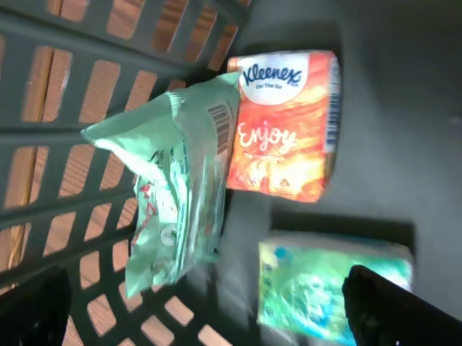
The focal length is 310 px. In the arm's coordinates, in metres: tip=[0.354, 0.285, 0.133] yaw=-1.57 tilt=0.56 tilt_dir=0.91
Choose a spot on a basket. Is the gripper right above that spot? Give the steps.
Basket: at (443, 144)
Going straight down, the gripper lands at: (282, 210)
Gap right in the picture ≈ 0.077 m
Gap up in the picture ≈ 0.042 m
Picture right, in the arm's axes = (cos(yaw), sin(yaw)) = (cos(-1.57), sin(-1.57)) = (0.001, -1.000)
Picture up, in the arm's axes = (-sin(yaw), cos(yaw)) = (1.000, 0.001)
Move = gap right · picture right + gap up · picture up = 0.077 · (0.001, -1.000) + 0.042 · (1.000, 0.001) = (0.042, -0.077) m
Goal = tip + move = (0.354, 0.285) + (0.042, -0.077) = (0.396, 0.208) m
Length of the move = √(0.042² + (-0.077)²) = 0.088 m
Lined up (within 0.02 m)? 0.088 ≥ 0.02, so no
